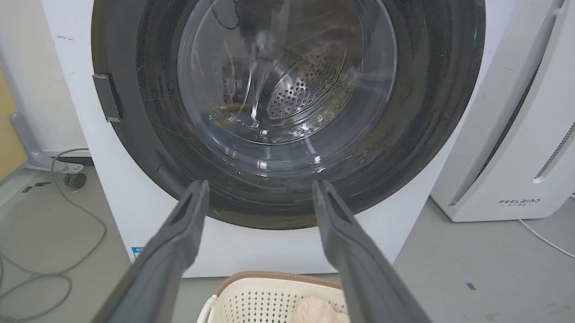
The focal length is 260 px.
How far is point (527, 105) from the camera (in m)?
0.59
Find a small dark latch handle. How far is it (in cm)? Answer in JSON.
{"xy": [107, 96], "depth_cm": 33.5}
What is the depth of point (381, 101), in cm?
40.3
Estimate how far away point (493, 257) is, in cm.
72.9
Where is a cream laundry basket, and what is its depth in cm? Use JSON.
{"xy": [246, 304], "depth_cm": 52.4}
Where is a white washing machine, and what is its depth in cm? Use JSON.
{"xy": [246, 249], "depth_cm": 57.1}
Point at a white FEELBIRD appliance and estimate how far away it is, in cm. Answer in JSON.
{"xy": [534, 120], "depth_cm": 59.9}
